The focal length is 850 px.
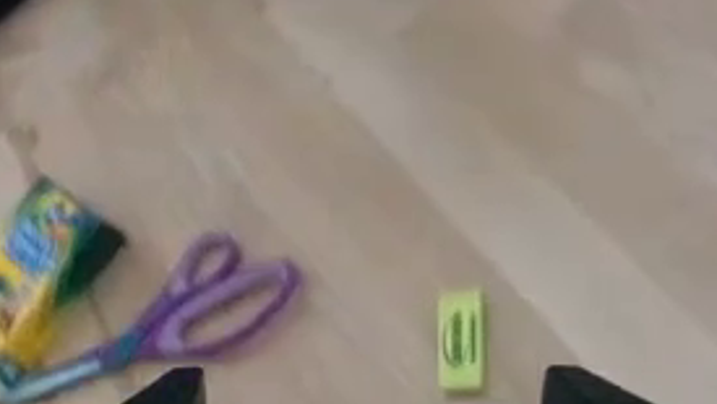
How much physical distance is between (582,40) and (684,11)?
4.8 cm

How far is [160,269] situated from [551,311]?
0.740 feet

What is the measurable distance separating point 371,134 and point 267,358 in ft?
0.44

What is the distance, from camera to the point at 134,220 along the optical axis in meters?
0.51

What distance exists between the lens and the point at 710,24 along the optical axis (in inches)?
16.37

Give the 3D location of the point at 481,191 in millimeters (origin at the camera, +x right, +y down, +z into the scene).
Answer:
(59, -4, 421)

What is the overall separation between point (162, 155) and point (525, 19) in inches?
9.08

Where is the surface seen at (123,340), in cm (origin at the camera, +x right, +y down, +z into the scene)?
(-13.1, 7.7, 45.5)

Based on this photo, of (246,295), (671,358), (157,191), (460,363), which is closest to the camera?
(671,358)

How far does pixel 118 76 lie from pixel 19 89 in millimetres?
100

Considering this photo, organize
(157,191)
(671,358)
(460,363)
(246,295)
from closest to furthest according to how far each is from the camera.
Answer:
1. (671,358)
2. (460,363)
3. (246,295)
4. (157,191)

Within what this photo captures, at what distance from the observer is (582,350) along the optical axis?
1.189ft

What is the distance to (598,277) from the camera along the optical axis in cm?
37.6

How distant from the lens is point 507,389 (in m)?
0.37

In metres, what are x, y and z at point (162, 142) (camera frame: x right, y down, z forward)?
(-0.126, -0.038, 0.532)

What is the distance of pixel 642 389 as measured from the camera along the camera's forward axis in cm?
34.5

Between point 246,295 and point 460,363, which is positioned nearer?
point 460,363

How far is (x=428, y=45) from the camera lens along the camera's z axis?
0.48 metres

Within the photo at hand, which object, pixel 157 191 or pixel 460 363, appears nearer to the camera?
pixel 460 363

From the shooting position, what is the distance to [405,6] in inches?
19.80

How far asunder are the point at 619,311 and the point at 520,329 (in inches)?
1.66

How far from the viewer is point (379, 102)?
475mm
